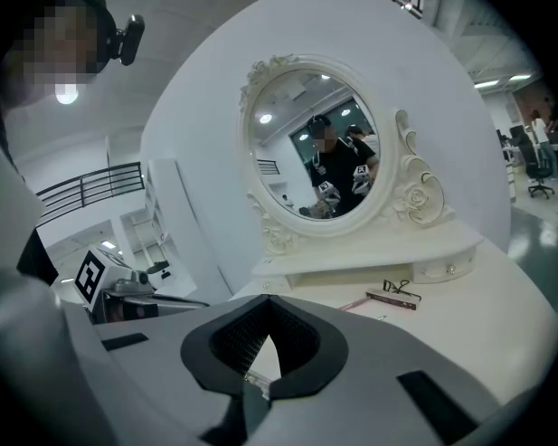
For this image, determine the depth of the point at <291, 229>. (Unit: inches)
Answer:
I'd estimate 20.8 inches.
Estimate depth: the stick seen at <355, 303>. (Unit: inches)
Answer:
It's 11.4 inches away.
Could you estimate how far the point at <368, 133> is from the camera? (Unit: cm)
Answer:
Around 32.1 centimeters.
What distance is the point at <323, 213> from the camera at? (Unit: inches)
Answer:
I'd say 18.8 inches.
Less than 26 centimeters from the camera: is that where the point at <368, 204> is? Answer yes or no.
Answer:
No
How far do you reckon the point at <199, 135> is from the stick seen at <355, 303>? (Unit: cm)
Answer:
~120.3 centimeters
